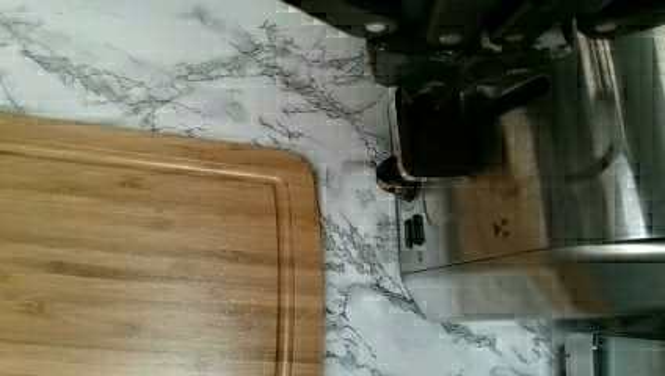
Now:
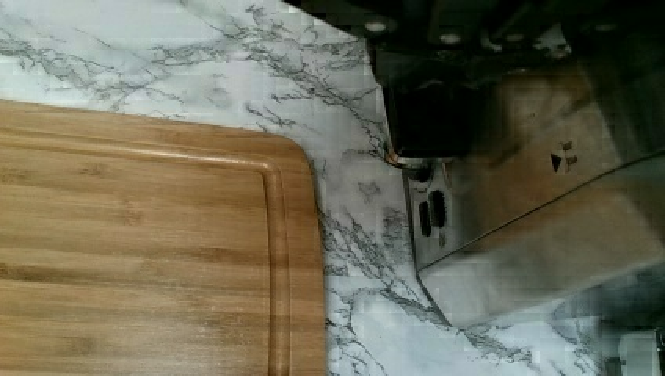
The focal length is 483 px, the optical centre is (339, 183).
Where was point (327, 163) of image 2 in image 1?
[329, 172]
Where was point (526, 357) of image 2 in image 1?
[491, 343]
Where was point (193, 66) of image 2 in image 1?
[213, 82]
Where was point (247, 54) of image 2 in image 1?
[260, 69]
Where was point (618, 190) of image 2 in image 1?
[536, 262]
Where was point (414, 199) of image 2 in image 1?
[402, 212]
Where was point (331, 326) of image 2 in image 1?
[328, 314]
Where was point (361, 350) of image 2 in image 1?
[353, 333]
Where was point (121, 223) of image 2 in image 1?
[156, 228]
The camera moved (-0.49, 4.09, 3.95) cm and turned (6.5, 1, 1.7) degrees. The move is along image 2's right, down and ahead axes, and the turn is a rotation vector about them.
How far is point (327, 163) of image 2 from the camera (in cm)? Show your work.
Same point in image 1: (329, 172)
Lens distortion: small
With the camera's turn undone = (329, 172) rotated by (-6.5, -1, -1.7) degrees = (321, 227)
Shift in y = 227 − 163 = 64 px
Pixels from centre = 227 − 183 = 44 px
Depth = (focal length × move down − pixels from centre × move ahead) / shift = (483 × 4.09 − 44 × 3.95) / 64 = (1975.47 − 173.8) / 64 = 1801.67 / 64 = 28.2 cm
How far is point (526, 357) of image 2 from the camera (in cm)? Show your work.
Same point in image 1: (491, 343)
Lens distortion: small
With the camera's turn undone = (491, 343) rotated by (-6.5, -1, -1.7) degrees = (494, 401)
Shift in y = 401 − 357 = 44 px
Pixels from centre = 401 − 183 = 218 px
Depth = (focal length × move down − pixels from centre × move ahead) / shift = (483 × 4.09 − 218 × 3.95) / 44 = (1975.47 − 861.1) / 44 = 1114.37 / 44 = 25.3 cm
